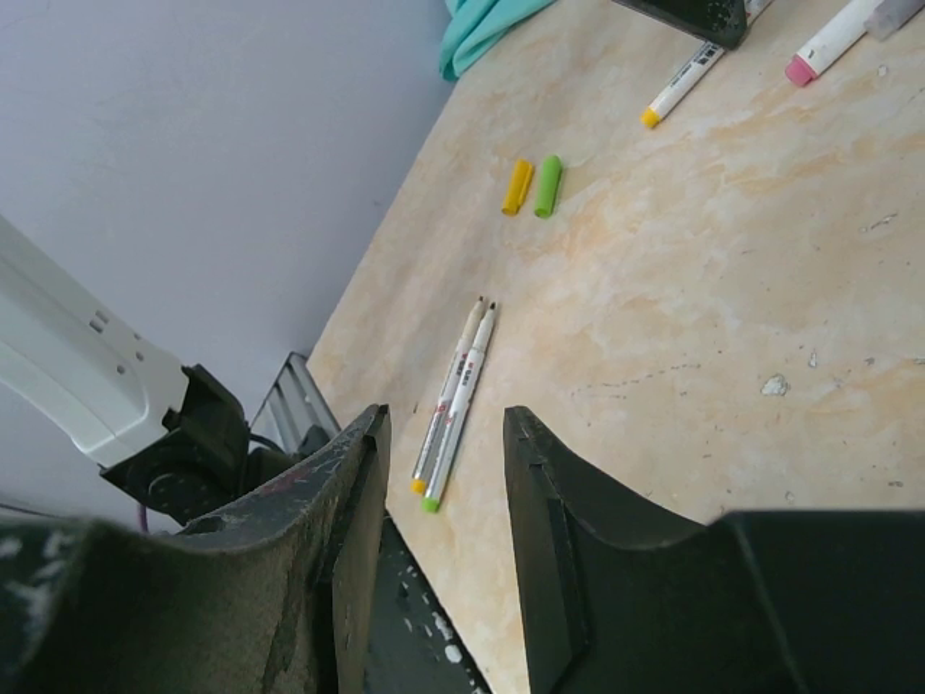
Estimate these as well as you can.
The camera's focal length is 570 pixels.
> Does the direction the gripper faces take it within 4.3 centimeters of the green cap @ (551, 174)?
no
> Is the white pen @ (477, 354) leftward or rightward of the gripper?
Confirmed: right.
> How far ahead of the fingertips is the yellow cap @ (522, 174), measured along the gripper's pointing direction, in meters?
Around 0.270 meters to go.
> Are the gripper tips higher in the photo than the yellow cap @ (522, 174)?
No.
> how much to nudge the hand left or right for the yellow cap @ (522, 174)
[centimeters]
4.7 centimeters to the right, more or less.
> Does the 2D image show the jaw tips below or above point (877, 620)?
The jaw tips appear above point (877, 620) in the 2D image.
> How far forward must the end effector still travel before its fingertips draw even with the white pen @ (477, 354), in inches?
It's 5.6 inches.
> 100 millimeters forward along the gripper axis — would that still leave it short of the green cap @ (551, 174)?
yes
